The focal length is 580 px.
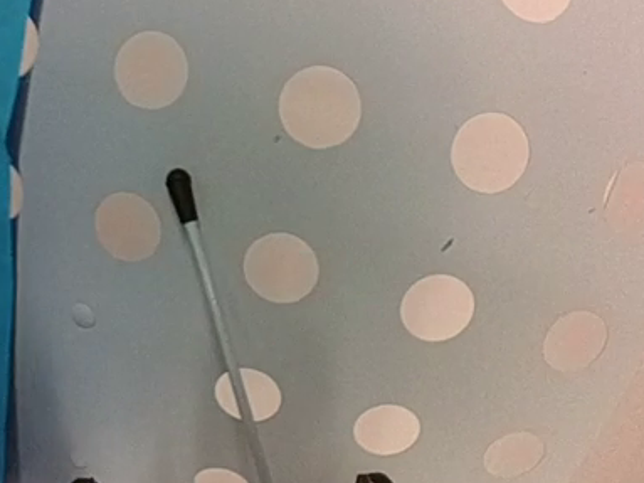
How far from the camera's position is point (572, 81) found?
12.6 centimetres

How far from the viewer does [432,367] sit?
15.6 centimetres

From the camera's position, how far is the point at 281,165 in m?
0.139

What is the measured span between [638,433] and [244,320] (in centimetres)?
13.1

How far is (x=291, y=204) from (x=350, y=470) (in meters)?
0.087

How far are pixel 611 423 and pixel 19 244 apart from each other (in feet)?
0.616

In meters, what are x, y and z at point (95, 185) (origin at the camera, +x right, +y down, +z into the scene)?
(-0.060, -0.015, 0.144)

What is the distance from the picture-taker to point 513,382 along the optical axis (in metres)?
0.156

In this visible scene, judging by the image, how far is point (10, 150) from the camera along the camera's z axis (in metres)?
0.142

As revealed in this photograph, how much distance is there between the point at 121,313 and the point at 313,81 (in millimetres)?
84

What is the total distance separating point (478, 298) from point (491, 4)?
0.073m

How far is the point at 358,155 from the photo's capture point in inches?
5.37

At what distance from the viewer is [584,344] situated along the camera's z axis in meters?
0.151

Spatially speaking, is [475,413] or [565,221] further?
[475,413]

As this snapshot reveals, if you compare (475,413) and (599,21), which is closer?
(599,21)

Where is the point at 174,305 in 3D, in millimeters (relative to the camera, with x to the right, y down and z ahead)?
(-40, 18, 155)

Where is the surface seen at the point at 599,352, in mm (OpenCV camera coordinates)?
(80, 32, 152)

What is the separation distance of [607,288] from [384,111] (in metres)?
0.077

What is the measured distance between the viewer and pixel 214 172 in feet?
0.461

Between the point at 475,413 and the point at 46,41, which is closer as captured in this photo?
the point at 46,41

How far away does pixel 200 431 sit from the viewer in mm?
169
